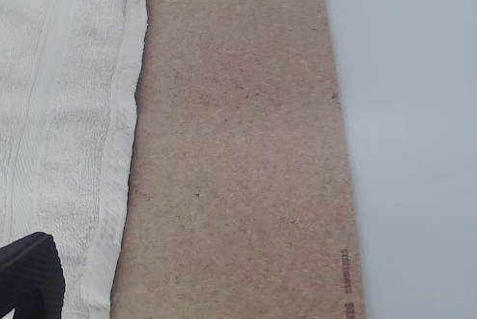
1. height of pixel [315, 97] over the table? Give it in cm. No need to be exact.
0 centimetres
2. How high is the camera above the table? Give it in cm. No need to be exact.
28 centimetres
